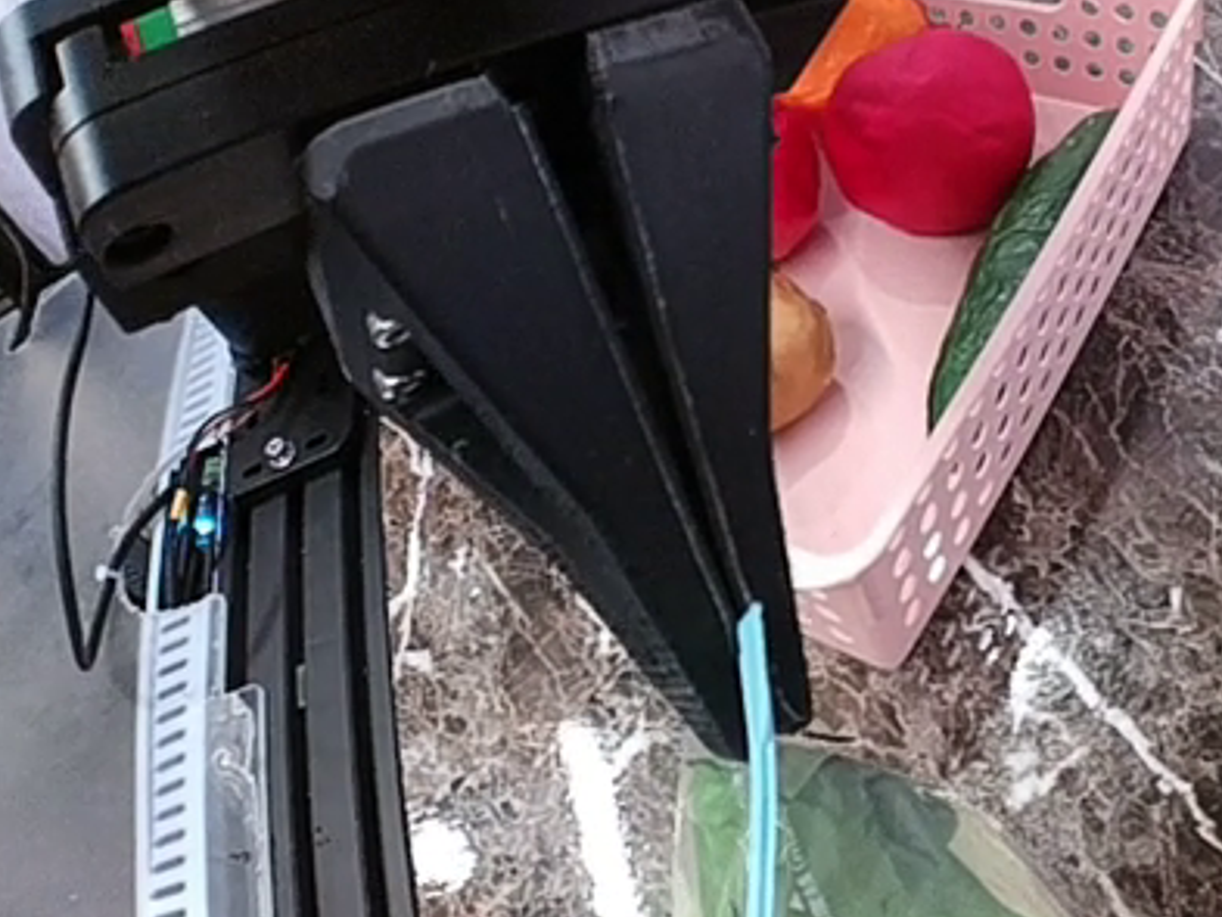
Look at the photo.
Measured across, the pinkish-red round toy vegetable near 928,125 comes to 74 millimetres.
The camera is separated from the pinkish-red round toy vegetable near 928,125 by 358 millimetres.
